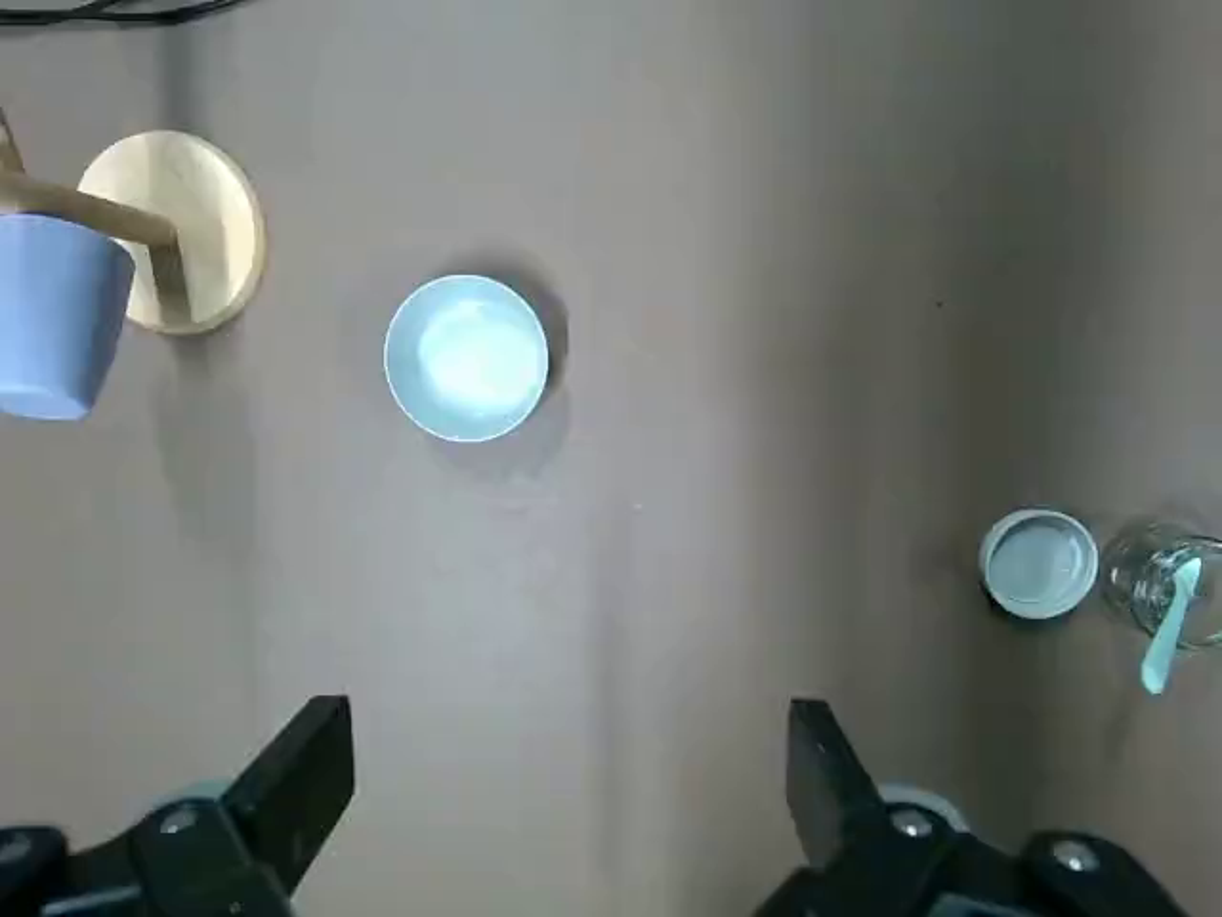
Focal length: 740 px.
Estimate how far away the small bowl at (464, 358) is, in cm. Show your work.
Real span ≈ 12.3 cm
Opposite edges: (465, 276), (465, 442)
Span in pixels = 442 - 276 = 166 px
Depth = focal length × real span / span in pixels = 740 × 12.3 / 166 = 54.8 cm
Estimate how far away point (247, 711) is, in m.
0.628
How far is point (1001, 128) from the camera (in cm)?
53.4
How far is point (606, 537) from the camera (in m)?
0.592
